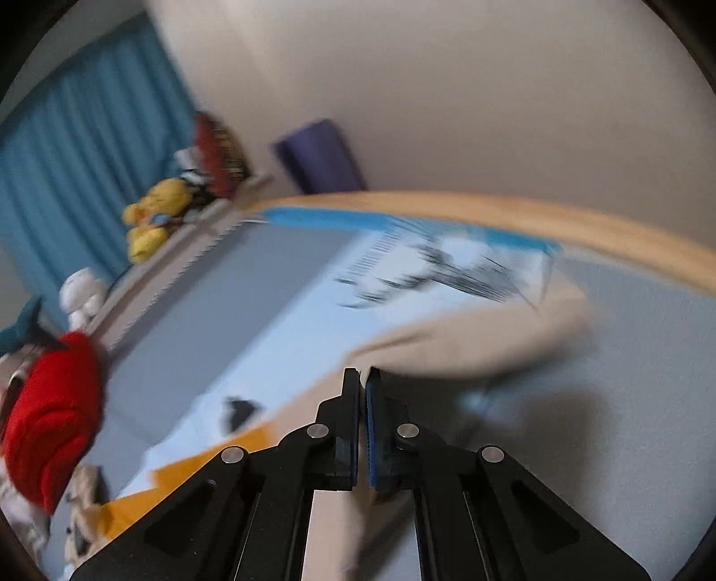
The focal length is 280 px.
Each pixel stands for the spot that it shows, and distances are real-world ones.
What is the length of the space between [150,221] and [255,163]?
48.9cm

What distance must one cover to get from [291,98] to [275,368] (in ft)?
3.229

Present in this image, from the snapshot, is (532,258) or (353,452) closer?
(353,452)

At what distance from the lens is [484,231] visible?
1.055ft

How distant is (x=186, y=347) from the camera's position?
1.560ft

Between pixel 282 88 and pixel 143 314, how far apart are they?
101.1 centimetres

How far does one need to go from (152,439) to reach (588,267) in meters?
0.656

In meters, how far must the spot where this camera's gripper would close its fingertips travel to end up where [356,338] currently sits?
0.189

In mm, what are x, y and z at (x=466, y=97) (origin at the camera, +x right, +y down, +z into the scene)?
(261, -497, 490)

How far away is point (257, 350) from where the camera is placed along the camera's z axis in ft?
1.233

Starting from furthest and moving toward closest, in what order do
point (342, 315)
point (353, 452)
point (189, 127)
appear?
point (189, 127), point (342, 315), point (353, 452)

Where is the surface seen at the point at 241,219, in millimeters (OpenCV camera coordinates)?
(-469, -336, 1001)

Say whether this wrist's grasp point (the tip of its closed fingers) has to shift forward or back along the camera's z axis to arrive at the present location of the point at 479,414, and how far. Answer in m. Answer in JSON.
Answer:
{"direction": "forward", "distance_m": 0.068}

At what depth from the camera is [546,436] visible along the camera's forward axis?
0.160 metres

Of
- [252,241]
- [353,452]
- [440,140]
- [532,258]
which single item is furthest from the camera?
[252,241]

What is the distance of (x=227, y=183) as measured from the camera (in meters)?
0.898

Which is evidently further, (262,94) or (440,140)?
(262,94)

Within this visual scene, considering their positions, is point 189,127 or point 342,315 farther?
point 189,127

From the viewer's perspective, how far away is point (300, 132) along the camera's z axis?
0.774 m

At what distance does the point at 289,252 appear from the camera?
57.0 cm

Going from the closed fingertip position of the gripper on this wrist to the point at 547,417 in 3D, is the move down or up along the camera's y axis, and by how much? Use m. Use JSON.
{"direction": "down", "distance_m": 0.055}

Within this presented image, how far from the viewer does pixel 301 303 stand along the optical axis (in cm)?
41.3

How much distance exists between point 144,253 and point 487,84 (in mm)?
1180

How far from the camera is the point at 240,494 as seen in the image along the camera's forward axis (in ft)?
0.181

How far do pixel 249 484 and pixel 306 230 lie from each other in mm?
605

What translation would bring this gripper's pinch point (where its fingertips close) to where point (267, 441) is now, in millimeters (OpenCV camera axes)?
(-95, 107, 120)

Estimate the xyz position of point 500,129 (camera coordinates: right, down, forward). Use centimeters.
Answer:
(34.0, -41.9, 50.3)
